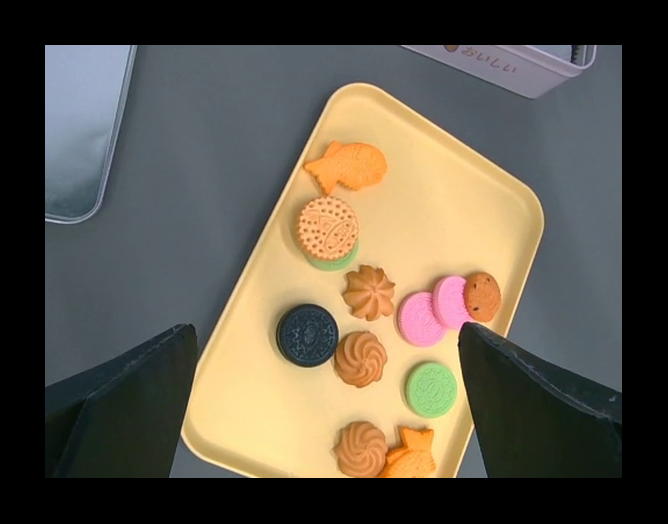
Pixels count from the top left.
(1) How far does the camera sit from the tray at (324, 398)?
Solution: 33.4 cm
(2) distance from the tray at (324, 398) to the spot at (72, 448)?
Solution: 27.0 cm
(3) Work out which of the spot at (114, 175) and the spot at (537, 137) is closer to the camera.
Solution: the spot at (114, 175)
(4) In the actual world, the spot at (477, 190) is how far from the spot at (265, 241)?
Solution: 19.3 cm
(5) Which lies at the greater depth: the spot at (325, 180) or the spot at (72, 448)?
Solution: the spot at (325, 180)
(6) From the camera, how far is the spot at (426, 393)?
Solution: 35.3 cm
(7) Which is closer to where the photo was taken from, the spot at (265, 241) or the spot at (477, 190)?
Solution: the spot at (265, 241)
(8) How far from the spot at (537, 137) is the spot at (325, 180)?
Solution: 22.2 cm
